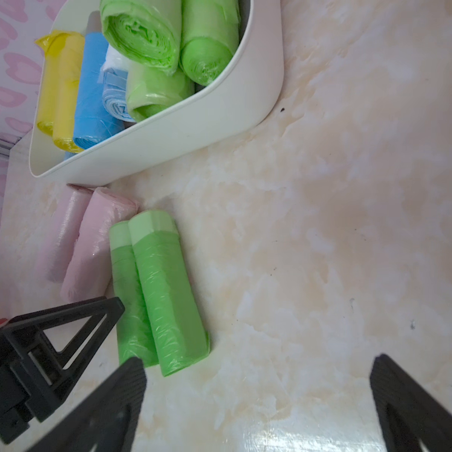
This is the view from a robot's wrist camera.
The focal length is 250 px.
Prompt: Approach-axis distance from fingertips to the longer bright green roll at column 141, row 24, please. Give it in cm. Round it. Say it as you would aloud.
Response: Sixteen centimetres

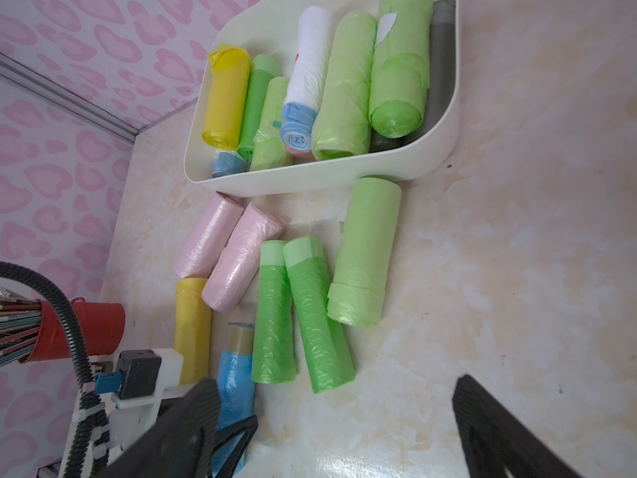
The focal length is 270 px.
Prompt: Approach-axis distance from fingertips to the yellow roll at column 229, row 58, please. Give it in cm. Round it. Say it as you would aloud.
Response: Thirty-eight centimetres

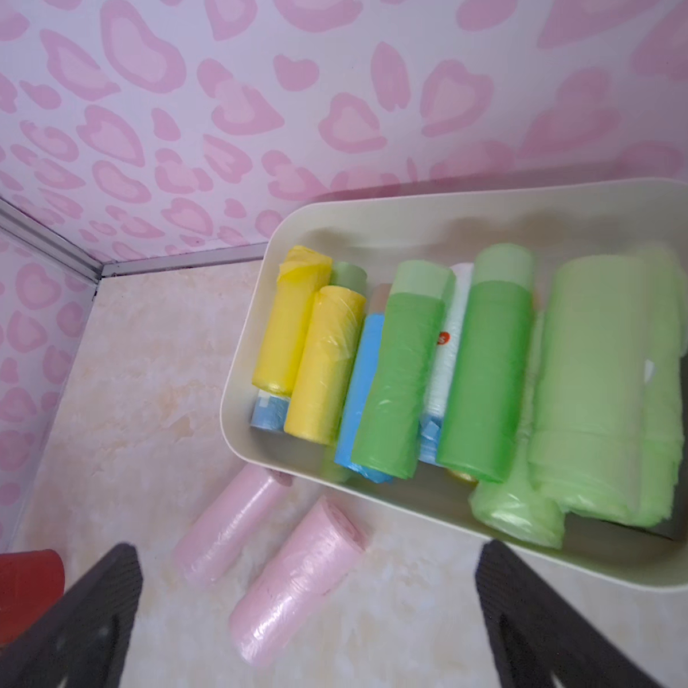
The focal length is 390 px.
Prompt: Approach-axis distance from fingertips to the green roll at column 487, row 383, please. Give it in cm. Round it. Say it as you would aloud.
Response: Fifteen centimetres

